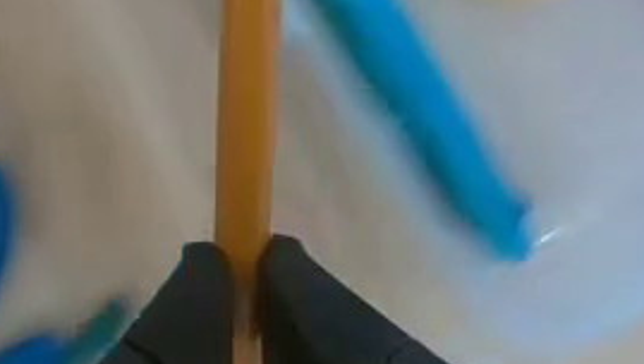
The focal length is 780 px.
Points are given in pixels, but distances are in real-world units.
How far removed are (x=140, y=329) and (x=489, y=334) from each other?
162 mm

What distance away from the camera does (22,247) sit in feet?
0.630

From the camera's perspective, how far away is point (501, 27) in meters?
0.216

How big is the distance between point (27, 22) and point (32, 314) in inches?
2.99

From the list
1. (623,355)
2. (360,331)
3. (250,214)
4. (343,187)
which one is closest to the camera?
(360,331)

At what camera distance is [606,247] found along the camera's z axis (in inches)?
8.98

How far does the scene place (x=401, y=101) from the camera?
0.202 meters

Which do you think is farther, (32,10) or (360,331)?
(32,10)

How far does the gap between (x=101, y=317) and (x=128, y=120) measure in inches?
2.03

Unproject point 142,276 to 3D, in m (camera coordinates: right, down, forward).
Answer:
(-0.047, 0.025, 0.201)

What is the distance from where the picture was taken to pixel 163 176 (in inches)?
7.88

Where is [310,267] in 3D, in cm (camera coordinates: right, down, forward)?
(-0.2, 1.0, 9.8)

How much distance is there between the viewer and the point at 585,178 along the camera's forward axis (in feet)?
0.739

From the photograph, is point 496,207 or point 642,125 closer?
point 496,207

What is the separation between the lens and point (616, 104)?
0.226 metres

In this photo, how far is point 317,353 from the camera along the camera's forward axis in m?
0.075

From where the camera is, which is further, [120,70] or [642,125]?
[642,125]

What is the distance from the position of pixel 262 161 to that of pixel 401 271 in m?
0.122

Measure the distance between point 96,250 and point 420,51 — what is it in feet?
0.316

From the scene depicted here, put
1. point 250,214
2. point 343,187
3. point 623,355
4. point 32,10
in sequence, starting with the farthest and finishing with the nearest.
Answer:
point 623,355 > point 343,187 > point 32,10 > point 250,214

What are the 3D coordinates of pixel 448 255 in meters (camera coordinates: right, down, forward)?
(0.032, 0.019, 0.219)

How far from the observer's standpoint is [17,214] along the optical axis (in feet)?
0.625

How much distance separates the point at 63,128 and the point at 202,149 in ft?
0.120
